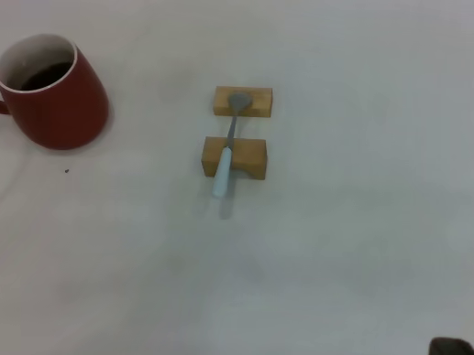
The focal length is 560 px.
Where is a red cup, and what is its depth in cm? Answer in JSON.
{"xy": [61, 114], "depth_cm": 53.0}
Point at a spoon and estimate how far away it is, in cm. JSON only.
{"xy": [239, 101], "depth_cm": 57.9}
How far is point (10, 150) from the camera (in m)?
0.571
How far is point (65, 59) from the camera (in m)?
0.556
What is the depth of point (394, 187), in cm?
54.7
